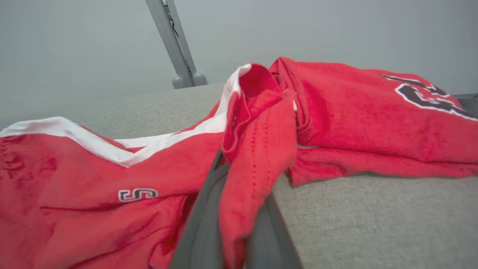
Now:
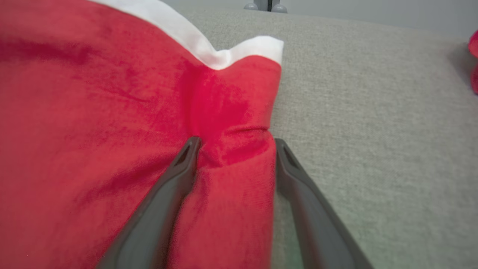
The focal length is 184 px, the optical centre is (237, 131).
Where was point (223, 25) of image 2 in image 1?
[122, 113]
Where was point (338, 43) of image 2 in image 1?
[190, 107]
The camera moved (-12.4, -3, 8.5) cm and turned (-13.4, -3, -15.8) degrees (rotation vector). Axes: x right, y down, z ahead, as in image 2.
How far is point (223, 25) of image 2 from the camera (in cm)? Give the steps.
Match in image 1: (122, 113)
Lens distortion: small
With the camera's turn undone = (122, 113) rotated by (13.4, 3, 15.8) degrees = (143, 38)
Disparity in x = 143 - 223 = -80 px
Pixels from centre = 143 - 237 = -94 px
Depth = (focal length · move right - pixels from centre · move ahead) / disparity = (184 · (-12.4) - (-94) · 8.5) / (-80) = (-2281.6 - (-799)) / (-80) = -1482.6 / (-80) = 18.5 cm
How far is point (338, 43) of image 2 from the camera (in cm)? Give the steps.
Match in image 1: (190, 107)
Lens distortion: small
With the camera's turn undone = (190, 107) rotated by (13.4, 3, 15.8) degrees = (212, 50)
Disparity in x = 212 - 338 = -126 px
Pixels from centre = 212 - 237 = -25 px
Depth = (focal length · move right - pixels from centre · move ahead) / disparity = (184 · (-12.4) - (-25) · 8.5) / (-126) = (-2281.6 - (-212.5)) / (-126) = -2069.1 / (-126) = 16.4 cm
